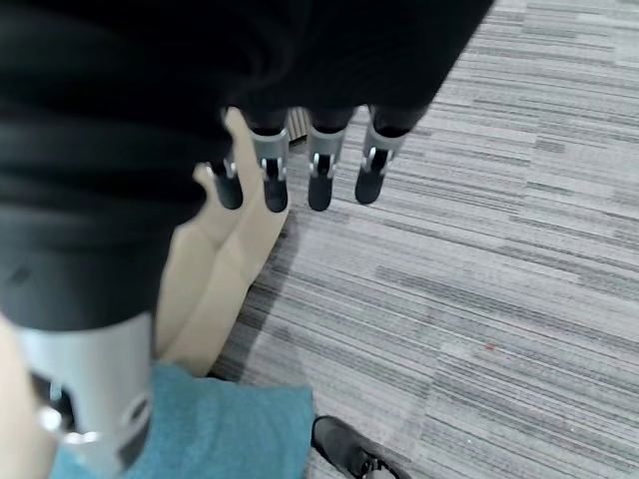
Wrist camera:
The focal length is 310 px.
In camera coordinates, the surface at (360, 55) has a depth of 0.066 m.
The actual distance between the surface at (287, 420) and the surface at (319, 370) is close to 0.124 m.
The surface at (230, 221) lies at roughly 0.562 m from the camera.
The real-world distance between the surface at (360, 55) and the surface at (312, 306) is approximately 0.627 m.
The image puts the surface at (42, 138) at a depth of 0.048 m.
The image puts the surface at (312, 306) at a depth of 0.674 m.
